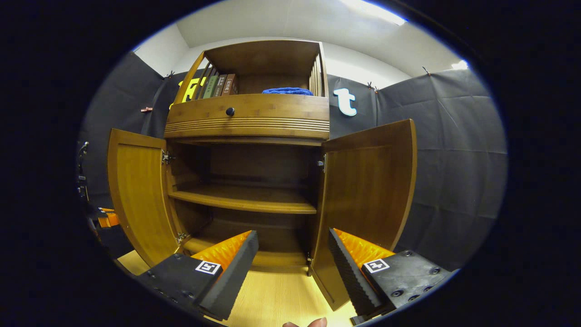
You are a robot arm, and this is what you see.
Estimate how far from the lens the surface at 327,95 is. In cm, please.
41.2 centimeters.
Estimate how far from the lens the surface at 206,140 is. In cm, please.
37.6 centimeters.
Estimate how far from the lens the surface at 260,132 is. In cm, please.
37.7 centimeters.
